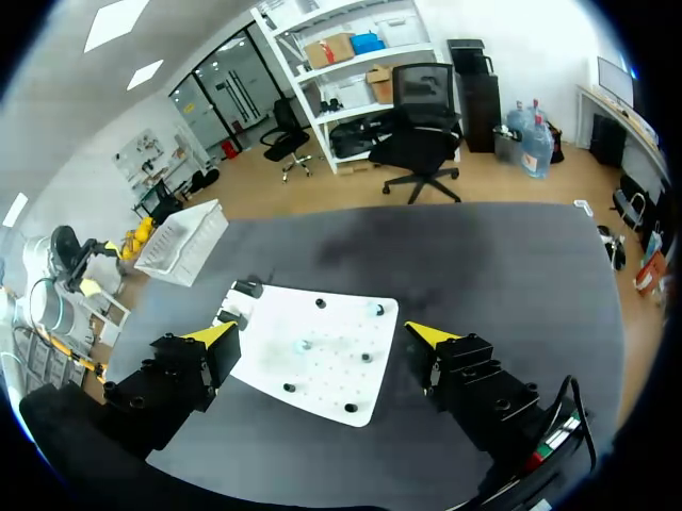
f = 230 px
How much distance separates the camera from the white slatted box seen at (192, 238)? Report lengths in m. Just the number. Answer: 0.473
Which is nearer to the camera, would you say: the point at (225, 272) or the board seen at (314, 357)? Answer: board seen at (314, 357)
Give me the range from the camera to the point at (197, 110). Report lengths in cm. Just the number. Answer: 345.6
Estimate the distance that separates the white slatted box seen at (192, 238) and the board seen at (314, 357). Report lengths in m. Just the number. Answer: 0.410
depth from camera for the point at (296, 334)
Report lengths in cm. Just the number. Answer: 28.5
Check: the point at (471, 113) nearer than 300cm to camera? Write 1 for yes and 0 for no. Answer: 1
